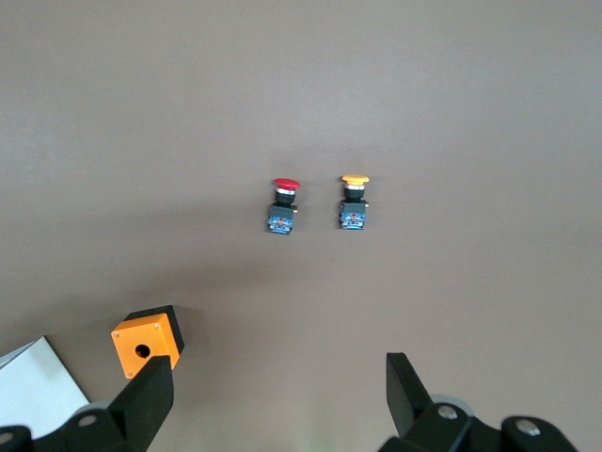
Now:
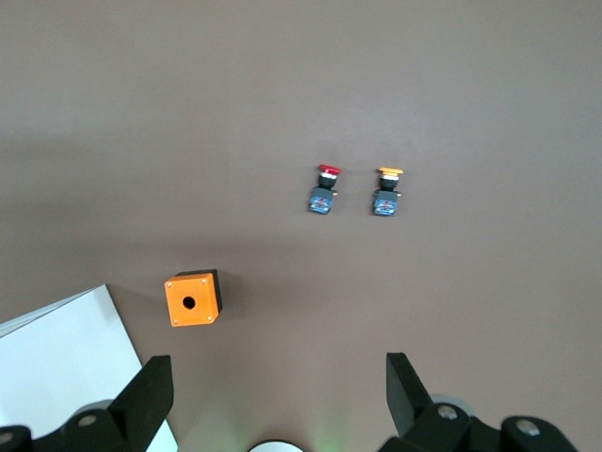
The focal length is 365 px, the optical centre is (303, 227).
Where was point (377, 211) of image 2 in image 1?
[345, 225]
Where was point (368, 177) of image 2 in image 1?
[331, 187]
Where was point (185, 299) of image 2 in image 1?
[138, 348]
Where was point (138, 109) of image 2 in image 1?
[52, 131]
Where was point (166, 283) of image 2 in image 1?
[114, 333]
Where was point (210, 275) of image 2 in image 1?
[164, 316]
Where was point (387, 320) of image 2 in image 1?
[365, 338]
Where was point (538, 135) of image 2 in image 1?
[512, 124]
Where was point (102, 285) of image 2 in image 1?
[41, 338]
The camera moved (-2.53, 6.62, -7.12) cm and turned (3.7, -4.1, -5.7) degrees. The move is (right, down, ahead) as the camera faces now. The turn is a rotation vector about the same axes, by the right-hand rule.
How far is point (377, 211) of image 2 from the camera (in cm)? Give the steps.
In image 1: (345, 225)
Lens distortion: small
Corrected for the turn = (345, 225) rotated by (-3.7, 4.1, 5.7) degrees = (371, 254)
Shift in y = 254 - 211 = 43 px
Pixels from centre = 254 - 227 = 27 px
Depth = (focal length * move down - pixels from centre * move ahead) / shift = (365 * 6.62 - 27 * (-7.12)) / 43 = (2416.3 - (-192.24)) / 43 = 2608.54 / 43 = 60.7 cm
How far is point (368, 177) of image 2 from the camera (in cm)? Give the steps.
In image 1: (331, 187)
Lens distortion: small
Corrected for the turn = (331, 187) rotated by (-3.7, 4.1, 5.7) degrees = (360, 215)
Shift in y = 215 - 177 = 38 px
Pixels from centre = 215 - 227 = -12 px
Depth = (focal length * move down - pixels from centre * move ahead) / shift = (365 * 6.62 - (-12) * (-7.12)) / 38 = (2416.3 - 85.44) / 38 = 2330.86 / 38 = 61.3 cm
